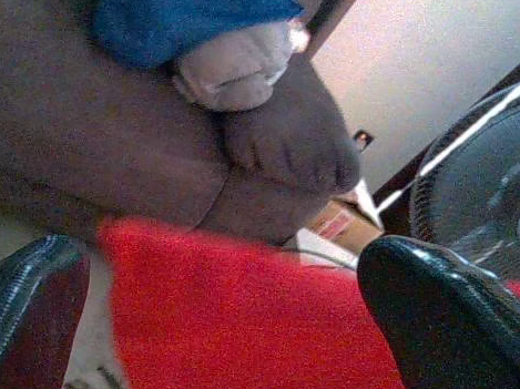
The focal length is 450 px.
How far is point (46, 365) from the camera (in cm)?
7.7
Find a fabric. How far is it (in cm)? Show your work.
Pixel: (231, 73)
Edges: (176, 85), (288, 58)
Size in the image = sqrt((288 - 176)^2 + (85 - 58)^2) = 115 px
True size ≈ 21.0 cm
Depth = focal length * true size / size in the image = 450 * 21.0 / 115 = 82.2 cm
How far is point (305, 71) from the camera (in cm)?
93.8
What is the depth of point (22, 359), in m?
0.067
